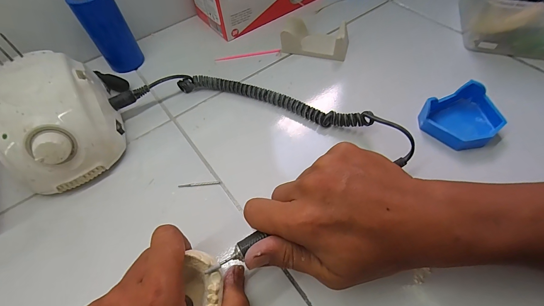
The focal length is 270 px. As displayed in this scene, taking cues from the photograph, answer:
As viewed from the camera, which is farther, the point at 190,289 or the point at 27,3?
the point at 27,3

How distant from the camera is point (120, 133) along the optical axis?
0.307m

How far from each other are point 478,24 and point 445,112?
0.439 ft

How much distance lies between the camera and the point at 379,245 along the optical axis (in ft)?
0.590

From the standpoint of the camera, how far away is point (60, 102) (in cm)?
26.2

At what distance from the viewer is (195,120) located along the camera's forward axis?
335 millimetres

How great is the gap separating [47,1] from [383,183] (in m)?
0.475

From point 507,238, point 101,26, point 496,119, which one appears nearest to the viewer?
point 507,238

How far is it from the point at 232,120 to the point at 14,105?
0.684 ft

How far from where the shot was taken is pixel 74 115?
265 millimetres

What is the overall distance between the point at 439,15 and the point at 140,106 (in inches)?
18.90

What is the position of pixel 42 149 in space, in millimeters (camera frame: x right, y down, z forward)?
(-205, -3, 243)

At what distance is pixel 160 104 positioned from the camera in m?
0.354

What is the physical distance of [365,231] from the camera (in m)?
0.181

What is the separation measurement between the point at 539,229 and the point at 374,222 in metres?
0.107

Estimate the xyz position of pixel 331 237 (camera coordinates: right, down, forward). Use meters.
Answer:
(0.040, 0.057, 0.182)

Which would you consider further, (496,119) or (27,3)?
(27,3)

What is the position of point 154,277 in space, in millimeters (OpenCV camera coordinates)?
(-78, 83, 180)

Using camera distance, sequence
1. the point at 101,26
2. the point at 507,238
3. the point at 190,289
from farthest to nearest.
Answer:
1. the point at 101,26
2. the point at 190,289
3. the point at 507,238

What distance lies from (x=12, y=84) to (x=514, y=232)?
0.442 meters

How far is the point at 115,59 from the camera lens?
14.92 inches

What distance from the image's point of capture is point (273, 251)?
19.3 cm
